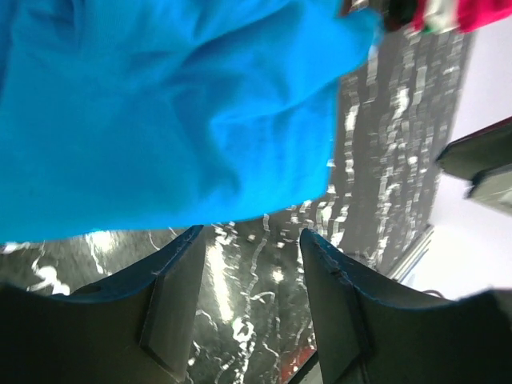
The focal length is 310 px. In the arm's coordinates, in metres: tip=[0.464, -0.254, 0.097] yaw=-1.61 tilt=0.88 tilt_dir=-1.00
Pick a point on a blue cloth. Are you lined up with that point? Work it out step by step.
Blue cloth: pixel (154, 114)
Where the gripper would land if lowered straight down: (203, 208)
Gap right in the image ≈ -0.016 m
Gap up in the image ≈ 0.052 m
Image right, in the arm's axes = (cos(yaw), sin(yaw)) = (cos(-1.61), sin(-1.61)) = (-0.039, -0.999)
Image up, in the arm's axes = (-sin(yaw), cos(yaw)) = (0.999, -0.039)
Move = gap right × image right + gap up × image up = -0.016 × (-0.039, -0.999) + 0.052 × (0.999, -0.039) = (0.053, 0.014) m
New position = tip + move = (0.464, -0.254) + (0.053, 0.014) = (0.517, -0.240) m
Length of the move = √(0.053² + 0.014²) = 0.055 m
Lined up (within 0.02 m)? 0.055 ≥ 0.02, so no
